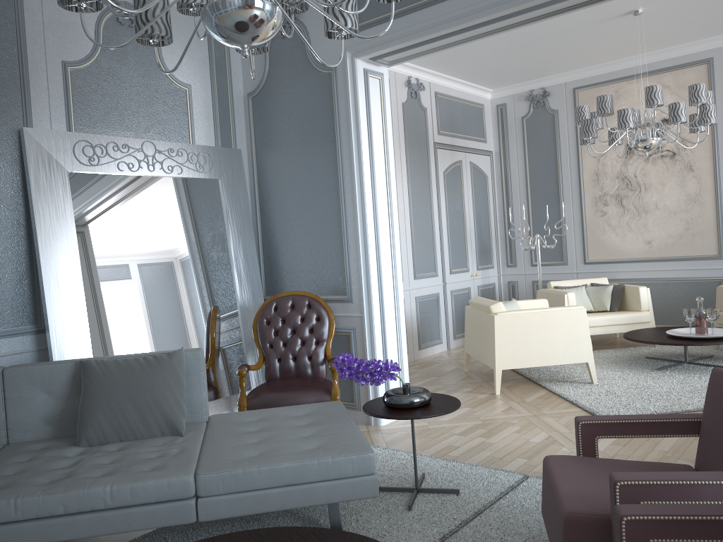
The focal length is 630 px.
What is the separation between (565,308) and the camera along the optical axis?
4.39 meters

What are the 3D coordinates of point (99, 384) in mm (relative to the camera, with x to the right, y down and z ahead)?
(-1038, 493, 2485)

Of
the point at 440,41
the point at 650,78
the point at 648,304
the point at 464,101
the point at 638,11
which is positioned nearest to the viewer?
the point at 440,41

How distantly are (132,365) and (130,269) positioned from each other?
42.6 inches

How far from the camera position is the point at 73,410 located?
2604mm

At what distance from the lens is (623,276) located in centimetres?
631

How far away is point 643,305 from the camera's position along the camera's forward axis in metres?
5.57

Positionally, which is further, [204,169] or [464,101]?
[464,101]

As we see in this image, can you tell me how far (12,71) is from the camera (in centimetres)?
317

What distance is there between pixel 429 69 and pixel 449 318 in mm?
2449

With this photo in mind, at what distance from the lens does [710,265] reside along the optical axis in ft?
19.0

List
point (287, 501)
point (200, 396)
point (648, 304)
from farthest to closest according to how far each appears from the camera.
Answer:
point (648, 304)
point (200, 396)
point (287, 501)

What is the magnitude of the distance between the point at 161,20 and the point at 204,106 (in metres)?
2.10

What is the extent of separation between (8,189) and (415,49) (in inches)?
90.6

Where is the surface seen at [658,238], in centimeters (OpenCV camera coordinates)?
(288, -21, 608)

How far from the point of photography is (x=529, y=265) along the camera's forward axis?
6.95m

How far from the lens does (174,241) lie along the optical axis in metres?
3.74

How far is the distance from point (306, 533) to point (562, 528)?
2.37ft

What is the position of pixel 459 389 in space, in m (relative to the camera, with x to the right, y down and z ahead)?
(0.71, 0.93, 4.53)

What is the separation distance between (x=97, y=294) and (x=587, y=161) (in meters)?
5.03

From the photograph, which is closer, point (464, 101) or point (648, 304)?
point (648, 304)

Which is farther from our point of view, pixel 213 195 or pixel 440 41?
pixel 213 195

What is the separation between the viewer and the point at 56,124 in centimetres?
333
